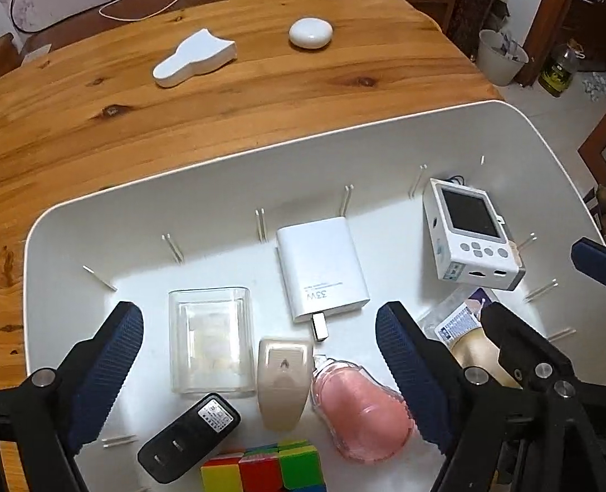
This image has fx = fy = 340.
> How far away from the viewer does the spot at pixel (x=280, y=392) sit?
(1) 15.0 cm (2) 4.7 cm (3) 26.8 cm (4) 8.4 cm
1
> Give me the depth of the spot at pixel (x=446, y=209).
(1) 20.6 cm (2) 13.8 cm (3) 30.7 cm (4) 46.0 cm
1
> How long would a straight line from the spot at pixel (x=93, y=106) to the spot at pixel (x=360, y=314) be?
(1) 61.8 cm (2) 8.3 cm (3) 16.3 cm (4) 31.7 cm
4
> hey which is further back, the spot at pixel (x=122, y=220) or the spot at pixel (x=298, y=90)
(1) the spot at pixel (x=122, y=220) (2) the spot at pixel (x=298, y=90)
2
